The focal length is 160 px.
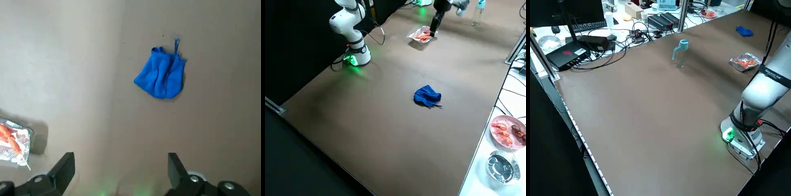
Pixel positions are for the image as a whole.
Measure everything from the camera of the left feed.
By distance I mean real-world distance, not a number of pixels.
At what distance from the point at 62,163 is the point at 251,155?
71.7cm

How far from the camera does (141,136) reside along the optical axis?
0.589 m

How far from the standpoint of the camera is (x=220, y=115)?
1.820 ft

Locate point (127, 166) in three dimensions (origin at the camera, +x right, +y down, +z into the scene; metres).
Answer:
(-0.014, 0.272, 0.630)

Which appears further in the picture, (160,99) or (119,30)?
(160,99)

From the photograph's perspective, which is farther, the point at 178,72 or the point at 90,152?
the point at 90,152

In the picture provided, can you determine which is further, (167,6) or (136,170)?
(136,170)

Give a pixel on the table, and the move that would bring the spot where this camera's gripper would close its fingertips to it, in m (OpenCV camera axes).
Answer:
(106, 106), offset (-0.079, -0.027, 0.404)

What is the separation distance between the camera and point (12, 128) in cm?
59.2

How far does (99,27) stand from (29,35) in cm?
22.7

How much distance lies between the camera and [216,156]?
60.2 cm

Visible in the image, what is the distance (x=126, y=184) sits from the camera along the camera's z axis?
65.4cm

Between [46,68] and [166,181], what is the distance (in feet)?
2.062

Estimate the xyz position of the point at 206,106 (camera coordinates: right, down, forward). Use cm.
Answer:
(26.3, 2.8, 54.8)

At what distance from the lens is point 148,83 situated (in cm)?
51.8

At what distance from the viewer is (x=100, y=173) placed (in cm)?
64.3

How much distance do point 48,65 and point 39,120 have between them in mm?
214

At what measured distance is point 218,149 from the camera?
59.3cm
